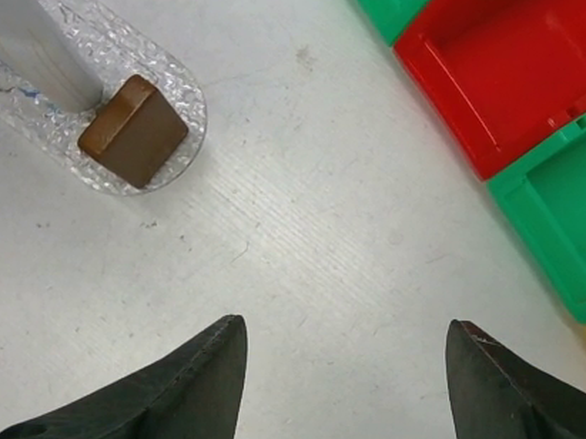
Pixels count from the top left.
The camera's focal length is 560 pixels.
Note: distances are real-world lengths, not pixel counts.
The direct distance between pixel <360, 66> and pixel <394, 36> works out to 4.1 centimeters.
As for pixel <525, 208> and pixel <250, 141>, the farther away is pixel <250, 141>.
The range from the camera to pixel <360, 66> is 44.3 centimeters.
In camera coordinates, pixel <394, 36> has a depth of 41.0 centimeters.
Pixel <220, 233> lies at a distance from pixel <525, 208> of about 22.0 centimeters.
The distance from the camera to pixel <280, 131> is 43.8 centimeters.
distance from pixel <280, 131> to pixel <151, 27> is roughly 13.2 centimeters
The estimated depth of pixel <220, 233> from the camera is 42.6 centimeters.
